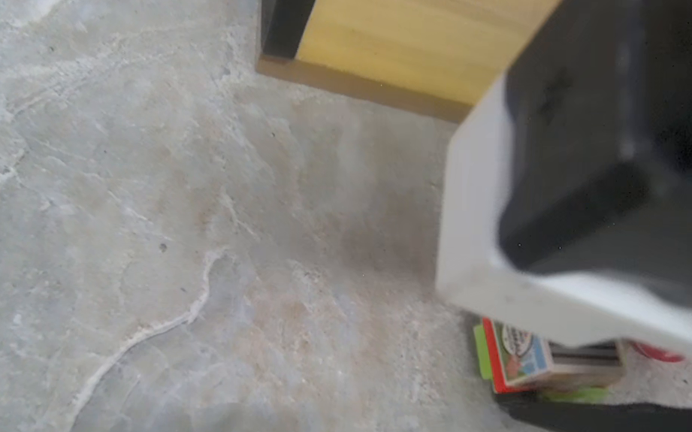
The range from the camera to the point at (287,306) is 6.4 in.
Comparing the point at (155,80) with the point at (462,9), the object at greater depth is the point at (462,9).
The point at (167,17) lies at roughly 7.8 in from the camera.
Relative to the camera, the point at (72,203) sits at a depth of 5.9 in.
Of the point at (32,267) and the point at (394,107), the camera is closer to the point at (32,267).
